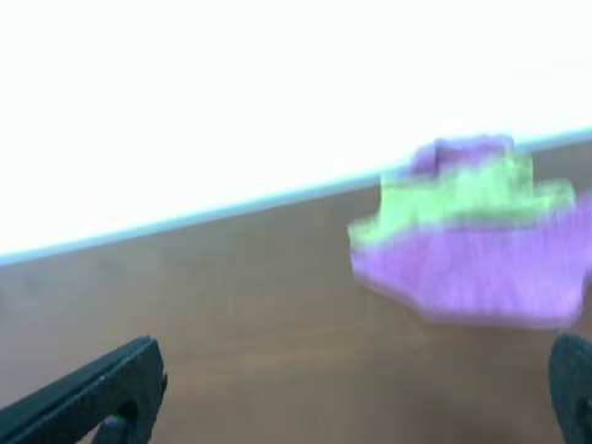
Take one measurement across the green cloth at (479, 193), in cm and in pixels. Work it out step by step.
True size ≈ 25.9 cm
Edge pixels: (380, 208), (565, 181)
Apparent size = √((565 - 380)² + (208 - 181)²) = 187 px
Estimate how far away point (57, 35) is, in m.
0.53
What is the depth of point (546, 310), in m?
0.34
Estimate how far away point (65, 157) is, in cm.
60.2
